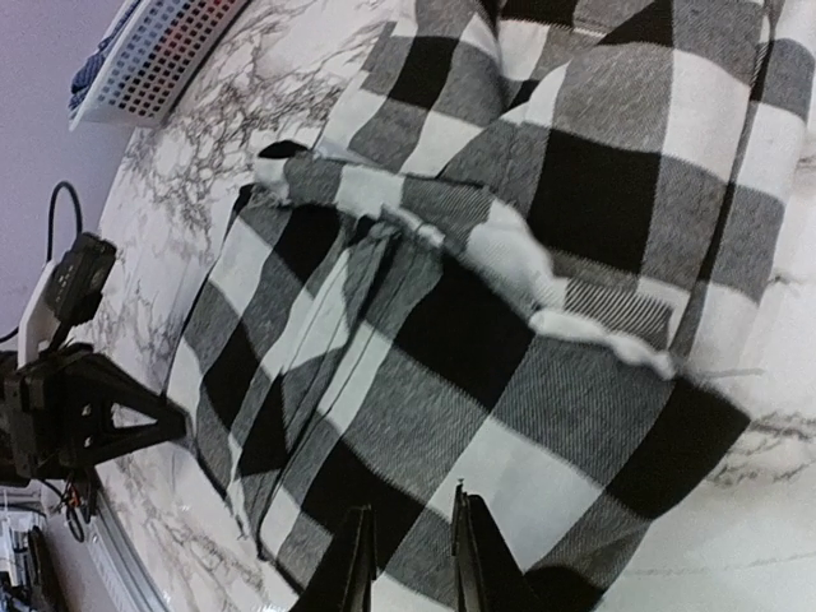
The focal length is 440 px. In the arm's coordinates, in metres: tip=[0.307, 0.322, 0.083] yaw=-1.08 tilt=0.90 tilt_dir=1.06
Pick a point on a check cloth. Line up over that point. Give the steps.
Check cloth: pixel (480, 290)
Going straight down, the gripper lands at: (510, 482)
Offset right in the image ~ 0.008 m, after correcting for the viewing angle (in raw pixels, the point is left of the landing spot)
Offset up in the image ~ 0.064 m
Image right, in the arm's axes = (cos(yaw), sin(yaw)) = (cos(-1.08), sin(-1.08)) = (0.471, -0.882)
Image up, in the arm's axes = (-sin(yaw), cos(yaw)) = (0.882, 0.471)
Move = offset right * image right + offset up * image up = 0.008 * (0.471, -0.882) + 0.064 * (0.882, 0.471) = (0.060, 0.023) m
Goal = tip + move = (0.307, 0.322) + (0.060, 0.023) = (0.367, 0.345) m
Length of the move = sqrt(0.060**2 + 0.023**2) = 0.064 m
Lined up to begin with (within 0.02 m)? 0.064 >= 0.02, so no
